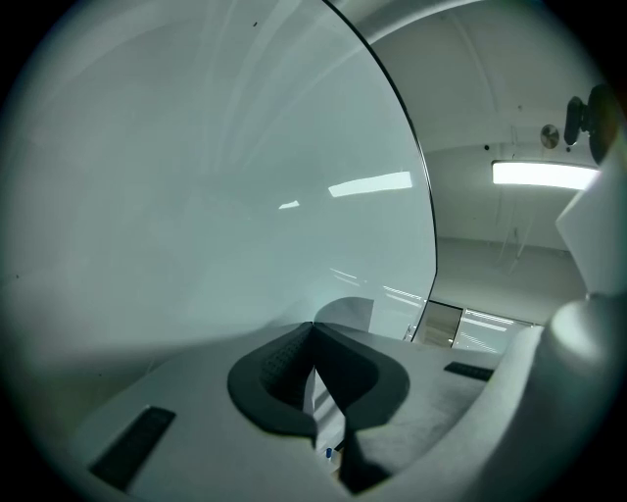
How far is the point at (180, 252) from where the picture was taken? 5.5 centimetres from the camera.
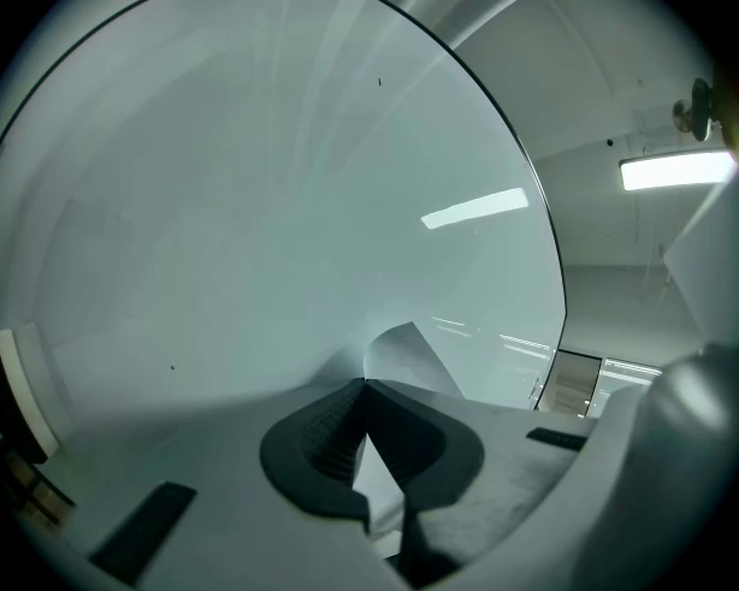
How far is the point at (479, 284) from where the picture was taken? 15.5 centimetres from the camera.
